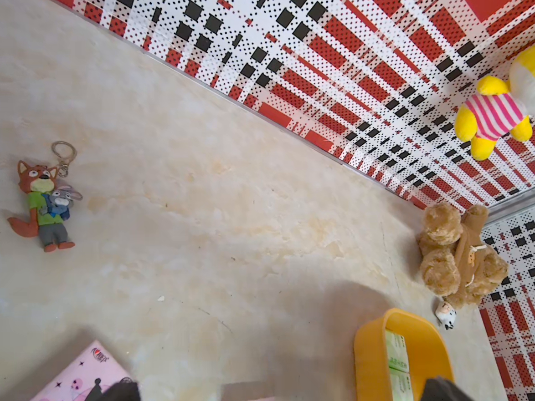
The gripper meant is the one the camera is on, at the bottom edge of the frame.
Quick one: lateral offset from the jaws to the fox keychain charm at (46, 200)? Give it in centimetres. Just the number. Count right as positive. -20.4
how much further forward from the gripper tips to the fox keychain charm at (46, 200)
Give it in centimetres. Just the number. 18.6
